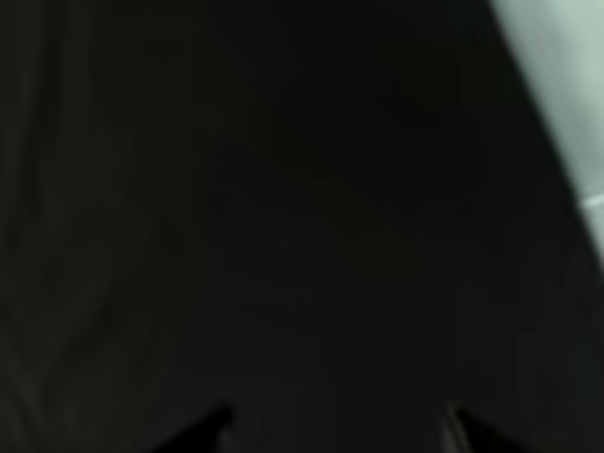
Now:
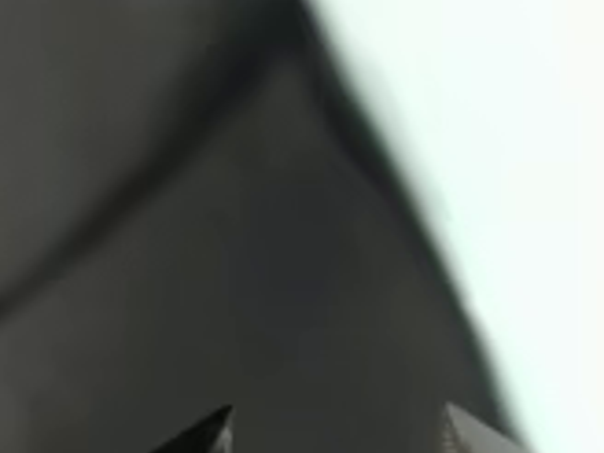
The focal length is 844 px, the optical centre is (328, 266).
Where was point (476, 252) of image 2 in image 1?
[598, 129]
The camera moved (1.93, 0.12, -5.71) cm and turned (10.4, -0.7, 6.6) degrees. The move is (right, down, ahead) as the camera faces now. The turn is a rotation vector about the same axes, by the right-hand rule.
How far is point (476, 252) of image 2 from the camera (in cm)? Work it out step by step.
Same point in image 1: (598, 129)
Lens distortion: small
With the camera's turn undone = (598, 129) rotated by (-10.4, 0.7, -6.6) degrees = (596, 253)
Shift in x = 596 − 476 = 120 px
Pixels from centre = 596 − 328 = 268 px
Depth = (focal length × move right − pixels from centre × move ahead) ÷ shift = (844 × 1.93 − 268 × (-5.71)) ÷ 120 = (1628.92 − (-1530.28)) ÷ 120 = 3159.2 ÷ 120 = 26.3 cm
